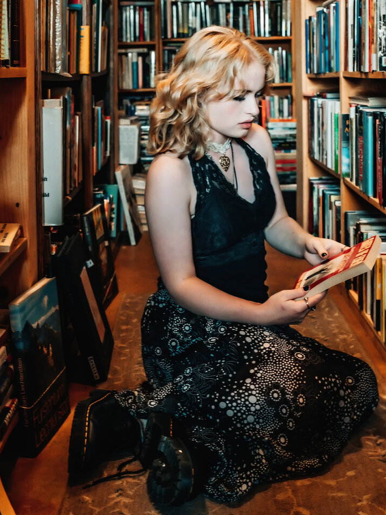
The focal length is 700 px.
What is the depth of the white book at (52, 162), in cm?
206.8
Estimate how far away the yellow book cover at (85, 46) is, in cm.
282.4
